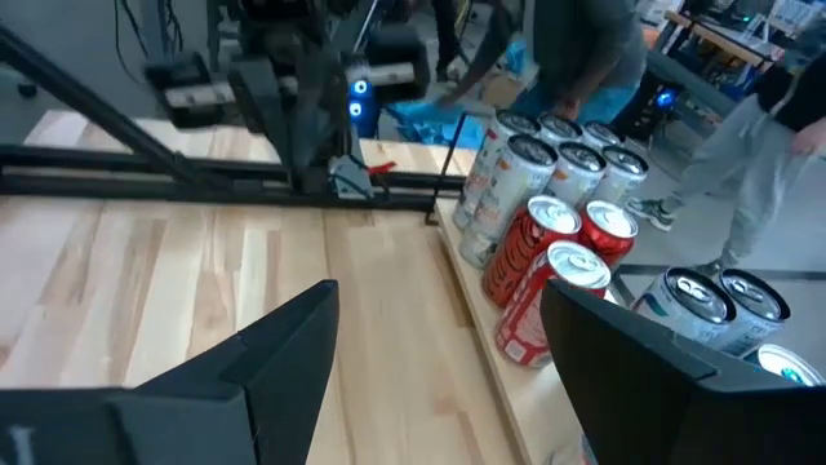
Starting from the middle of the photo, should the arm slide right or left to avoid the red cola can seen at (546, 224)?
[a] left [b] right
a
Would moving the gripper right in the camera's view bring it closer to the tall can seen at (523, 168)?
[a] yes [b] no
a
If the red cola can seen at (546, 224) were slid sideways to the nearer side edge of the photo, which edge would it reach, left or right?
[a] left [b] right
b
